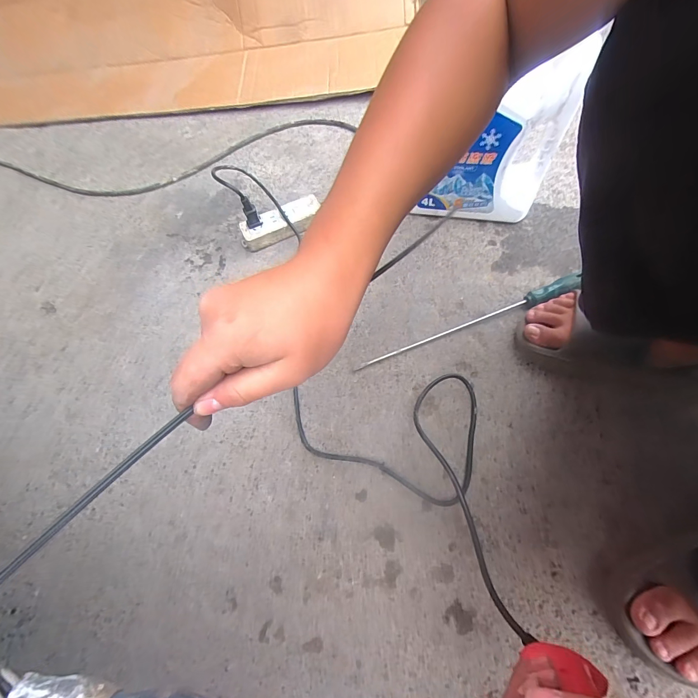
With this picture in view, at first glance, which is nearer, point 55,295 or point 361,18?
point 55,295

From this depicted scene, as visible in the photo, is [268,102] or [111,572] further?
[268,102]

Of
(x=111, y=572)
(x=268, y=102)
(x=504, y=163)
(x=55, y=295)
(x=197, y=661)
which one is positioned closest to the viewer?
(x=197, y=661)

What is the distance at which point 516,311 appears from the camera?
0.548 meters

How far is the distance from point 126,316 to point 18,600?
1.304 ft

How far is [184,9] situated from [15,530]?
45.31 inches

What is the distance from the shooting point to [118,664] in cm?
37.9

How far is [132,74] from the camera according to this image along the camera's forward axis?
851 mm

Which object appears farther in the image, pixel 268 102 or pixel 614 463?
pixel 268 102

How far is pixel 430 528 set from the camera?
422 mm

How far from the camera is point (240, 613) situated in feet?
1.298

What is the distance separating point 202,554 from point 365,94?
0.945 m

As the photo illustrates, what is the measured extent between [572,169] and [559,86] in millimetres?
286

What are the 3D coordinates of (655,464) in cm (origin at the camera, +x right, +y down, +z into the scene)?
(39.6, 14.9, 44.4)

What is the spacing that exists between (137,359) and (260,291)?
45.4cm

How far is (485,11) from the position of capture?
21.1 centimetres

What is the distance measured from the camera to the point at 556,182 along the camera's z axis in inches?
26.06

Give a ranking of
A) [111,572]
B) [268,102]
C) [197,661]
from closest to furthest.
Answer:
[197,661]
[111,572]
[268,102]

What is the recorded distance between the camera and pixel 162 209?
0.698m

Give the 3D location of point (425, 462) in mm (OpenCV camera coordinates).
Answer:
(102, 152, 459)

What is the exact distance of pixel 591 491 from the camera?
43.1 cm

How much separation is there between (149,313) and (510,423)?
600mm

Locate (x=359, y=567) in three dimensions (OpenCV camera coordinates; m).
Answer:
(0.012, 0.261, 0.411)
